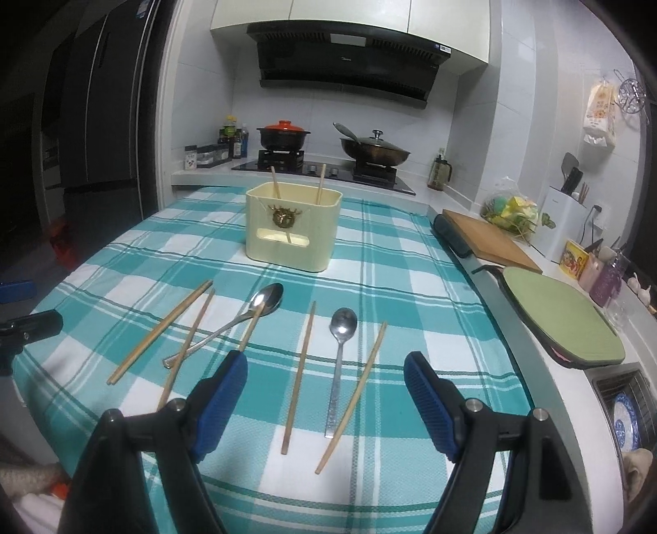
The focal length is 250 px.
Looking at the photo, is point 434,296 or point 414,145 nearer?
point 434,296

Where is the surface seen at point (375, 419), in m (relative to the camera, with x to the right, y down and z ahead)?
(0.052, 0.138, 0.229)

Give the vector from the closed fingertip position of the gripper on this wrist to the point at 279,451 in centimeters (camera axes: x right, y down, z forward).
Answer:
(-4.2, 11.4, 5.9)

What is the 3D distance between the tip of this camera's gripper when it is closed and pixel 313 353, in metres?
0.175

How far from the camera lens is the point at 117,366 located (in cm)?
21.6

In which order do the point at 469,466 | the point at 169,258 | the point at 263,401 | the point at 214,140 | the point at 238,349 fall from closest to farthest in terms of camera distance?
1. the point at 469,466
2. the point at 263,401
3. the point at 238,349
4. the point at 169,258
5. the point at 214,140

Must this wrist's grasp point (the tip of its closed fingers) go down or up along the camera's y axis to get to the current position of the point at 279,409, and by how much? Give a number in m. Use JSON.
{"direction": "down", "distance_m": 0.088}

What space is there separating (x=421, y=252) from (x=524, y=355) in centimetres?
36.3

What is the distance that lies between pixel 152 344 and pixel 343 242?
1.432ft

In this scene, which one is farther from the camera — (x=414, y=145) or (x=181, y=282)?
(x=414, y=145)

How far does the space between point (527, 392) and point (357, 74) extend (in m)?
1.334

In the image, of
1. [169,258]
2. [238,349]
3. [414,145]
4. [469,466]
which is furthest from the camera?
[414,145]

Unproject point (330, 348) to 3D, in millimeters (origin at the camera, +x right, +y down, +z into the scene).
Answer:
(7, 80, 306)

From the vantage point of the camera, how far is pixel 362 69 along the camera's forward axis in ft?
2.819

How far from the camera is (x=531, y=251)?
63.2 centimetres

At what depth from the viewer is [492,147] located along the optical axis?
2.346ft

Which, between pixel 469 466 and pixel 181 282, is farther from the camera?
pixel 181 282

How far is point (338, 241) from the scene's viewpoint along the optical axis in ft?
1.862

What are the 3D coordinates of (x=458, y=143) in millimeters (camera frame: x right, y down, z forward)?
(674, -710, 998)

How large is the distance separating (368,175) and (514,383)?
96.4cm

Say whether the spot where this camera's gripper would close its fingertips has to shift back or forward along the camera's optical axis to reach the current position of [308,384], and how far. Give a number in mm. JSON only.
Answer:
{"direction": "forward", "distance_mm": 129}

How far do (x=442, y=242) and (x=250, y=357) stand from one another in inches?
24.66

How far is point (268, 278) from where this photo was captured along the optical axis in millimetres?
413

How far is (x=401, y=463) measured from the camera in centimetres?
18.7

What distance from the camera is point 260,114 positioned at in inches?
45.31

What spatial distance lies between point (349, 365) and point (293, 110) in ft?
4.453

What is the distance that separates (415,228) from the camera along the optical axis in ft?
2.417
